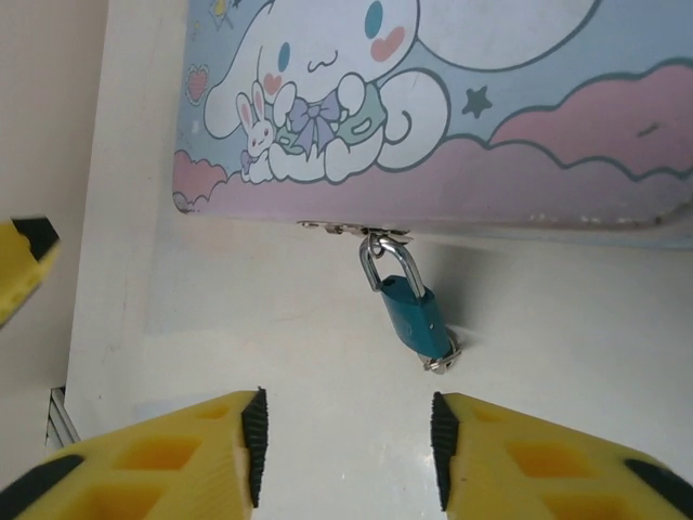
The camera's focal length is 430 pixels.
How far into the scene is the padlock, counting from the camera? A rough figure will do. 6 inches.
